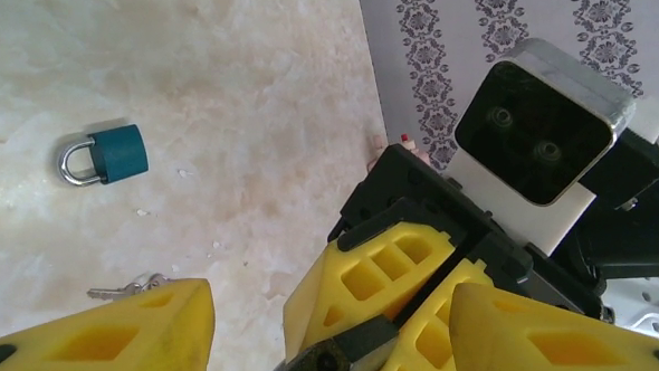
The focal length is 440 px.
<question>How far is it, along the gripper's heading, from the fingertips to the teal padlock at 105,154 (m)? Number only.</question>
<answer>0.199</answer>
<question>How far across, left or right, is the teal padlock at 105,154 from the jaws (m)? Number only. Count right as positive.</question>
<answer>-0.157</answer>
